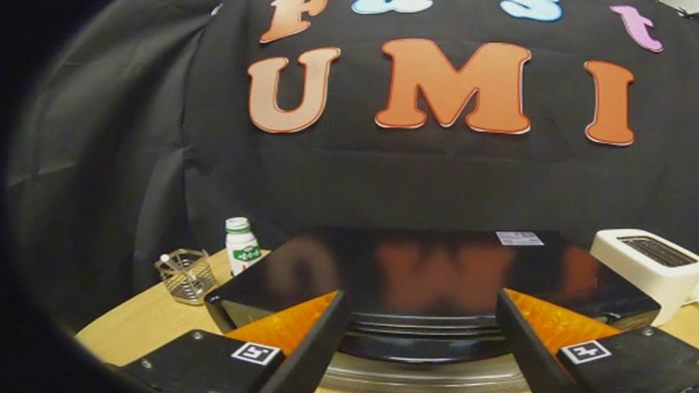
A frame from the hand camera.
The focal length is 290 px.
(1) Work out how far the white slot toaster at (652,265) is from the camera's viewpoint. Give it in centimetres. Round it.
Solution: Approximately 21 cm.
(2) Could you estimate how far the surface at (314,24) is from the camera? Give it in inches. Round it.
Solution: I'd estimate 26 in.
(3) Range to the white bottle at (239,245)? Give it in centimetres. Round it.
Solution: 40 cm from the camera.
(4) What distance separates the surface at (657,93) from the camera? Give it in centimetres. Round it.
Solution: Maybe 38 cm.
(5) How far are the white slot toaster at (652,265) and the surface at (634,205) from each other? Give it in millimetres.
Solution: Best guess: 428 mm.
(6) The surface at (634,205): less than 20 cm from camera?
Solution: No
